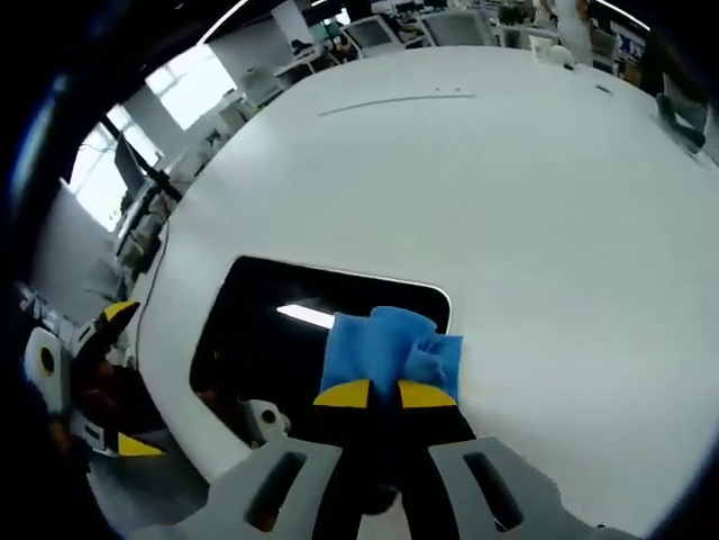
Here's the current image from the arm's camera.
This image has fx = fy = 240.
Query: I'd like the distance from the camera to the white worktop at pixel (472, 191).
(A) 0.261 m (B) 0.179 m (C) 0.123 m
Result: B
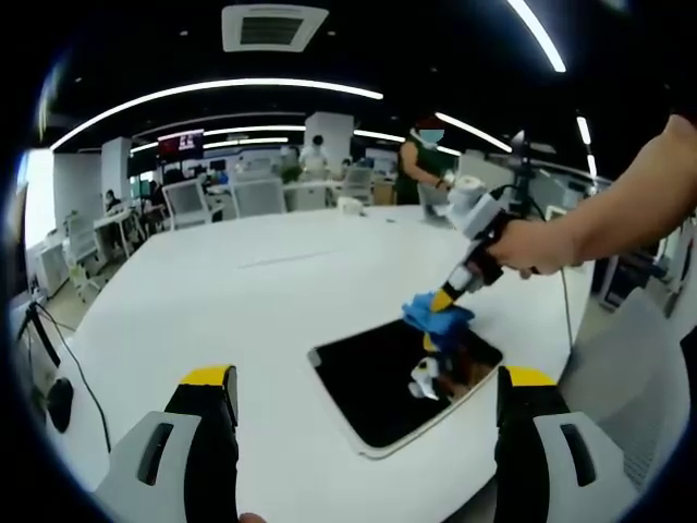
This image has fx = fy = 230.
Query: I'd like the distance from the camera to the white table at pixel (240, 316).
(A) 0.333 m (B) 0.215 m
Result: A
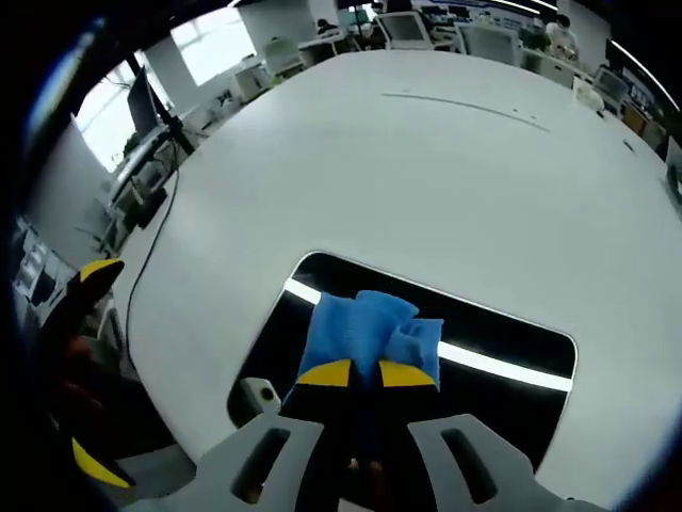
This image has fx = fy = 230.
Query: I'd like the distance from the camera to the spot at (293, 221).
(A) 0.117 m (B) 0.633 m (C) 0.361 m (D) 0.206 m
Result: D
